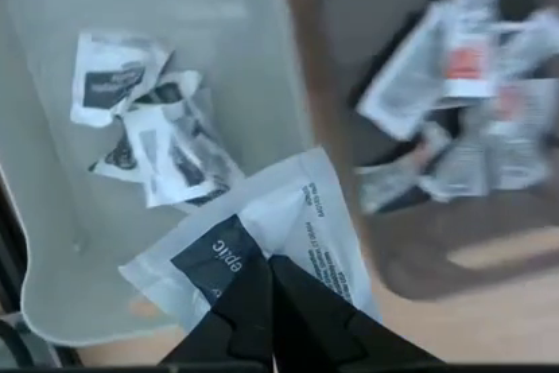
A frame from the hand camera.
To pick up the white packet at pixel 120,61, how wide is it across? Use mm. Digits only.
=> 42
